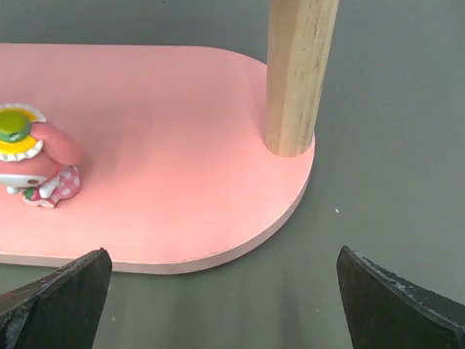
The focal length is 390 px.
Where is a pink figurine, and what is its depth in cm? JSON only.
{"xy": [22, 153], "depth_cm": 18.0}
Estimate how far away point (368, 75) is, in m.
0.313
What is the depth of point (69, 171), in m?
0.217
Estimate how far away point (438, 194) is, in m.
0.253
